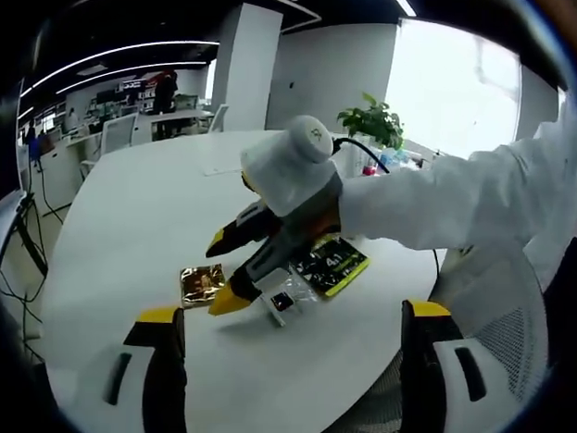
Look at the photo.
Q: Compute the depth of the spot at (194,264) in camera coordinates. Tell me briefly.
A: Depth: 26.2 centimeters.
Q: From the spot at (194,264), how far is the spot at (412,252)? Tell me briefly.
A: 41.2 centimeters
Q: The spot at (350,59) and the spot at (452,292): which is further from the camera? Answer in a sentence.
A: It's the spot at (350,59).
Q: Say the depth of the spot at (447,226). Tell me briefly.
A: 14.8 centimeters from the camera.
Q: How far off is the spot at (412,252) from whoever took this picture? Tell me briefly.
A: Roughly 35.3 centimeters from the viewpoint.
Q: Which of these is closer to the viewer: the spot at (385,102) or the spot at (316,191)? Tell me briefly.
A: the spot at (316,191)
